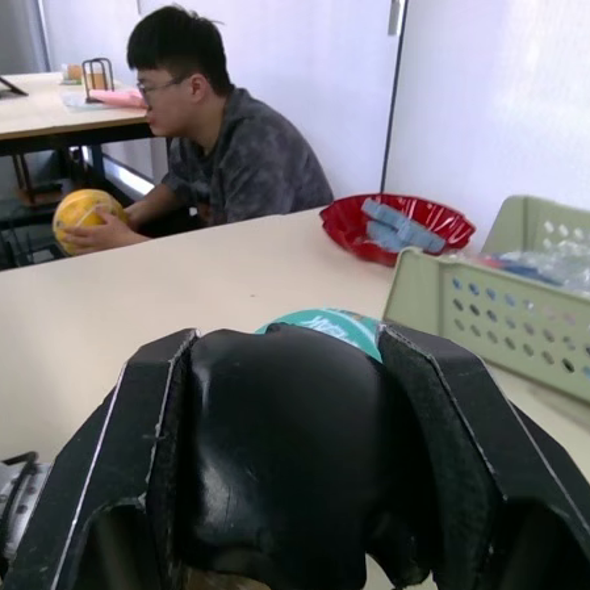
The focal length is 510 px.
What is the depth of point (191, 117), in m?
1.25
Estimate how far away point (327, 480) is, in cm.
6.7
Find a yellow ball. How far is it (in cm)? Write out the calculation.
Pixel: (74, 210)
Endpoints: (54, 234), (112, 198)
Span in pixels = sqrt((112 - 54)^2 + (234 - 198)^2) = 68 px
Physical span: about 17.4 cm
Distance from the camera = focal length * physical span / span in pixels = 510 * 17.4 / 68 = 130.5 cm
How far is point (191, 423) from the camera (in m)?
0.07
